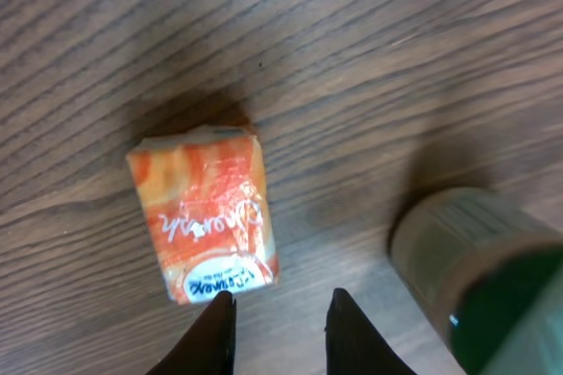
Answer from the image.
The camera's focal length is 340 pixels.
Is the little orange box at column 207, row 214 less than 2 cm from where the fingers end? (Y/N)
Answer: N
